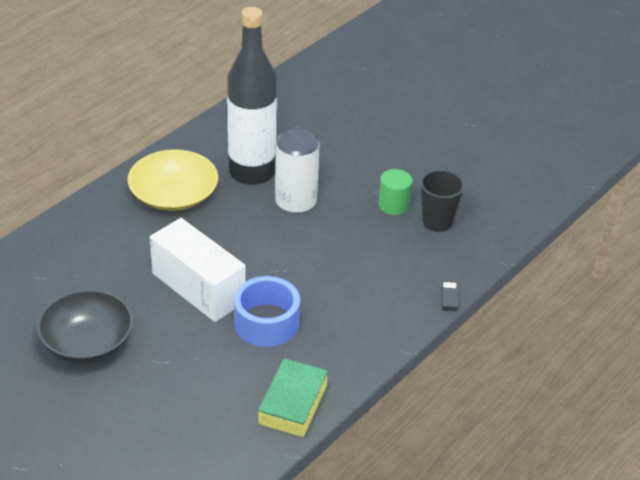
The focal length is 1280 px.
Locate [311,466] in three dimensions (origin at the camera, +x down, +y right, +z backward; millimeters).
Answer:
(492, -18, -2783)

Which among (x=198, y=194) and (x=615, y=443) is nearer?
(x=198, y=194)

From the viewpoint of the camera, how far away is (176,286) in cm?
187.6

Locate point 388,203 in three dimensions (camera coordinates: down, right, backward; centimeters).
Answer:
(-5.7, 10.8, -201.8)

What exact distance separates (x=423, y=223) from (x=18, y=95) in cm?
206.0

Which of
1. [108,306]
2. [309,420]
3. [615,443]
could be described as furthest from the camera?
[615,443]

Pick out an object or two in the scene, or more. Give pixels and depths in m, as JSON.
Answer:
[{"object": "box", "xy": [196, 268], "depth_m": 1.815}, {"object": "cylinder", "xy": [395, 191], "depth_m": 1.998}]

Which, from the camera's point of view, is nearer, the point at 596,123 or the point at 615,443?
the point at 596,123

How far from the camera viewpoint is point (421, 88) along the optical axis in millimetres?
2286

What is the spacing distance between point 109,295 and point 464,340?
1.423m

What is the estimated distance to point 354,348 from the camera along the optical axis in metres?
1.813

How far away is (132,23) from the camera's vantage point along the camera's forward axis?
13.277 ft

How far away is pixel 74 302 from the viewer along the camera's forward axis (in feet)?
5.990

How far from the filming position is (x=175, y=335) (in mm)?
1820

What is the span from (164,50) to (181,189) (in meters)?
1.973

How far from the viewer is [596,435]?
287.5 centimetres

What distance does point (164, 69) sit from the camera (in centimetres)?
386.7

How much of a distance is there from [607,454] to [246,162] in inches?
49.12
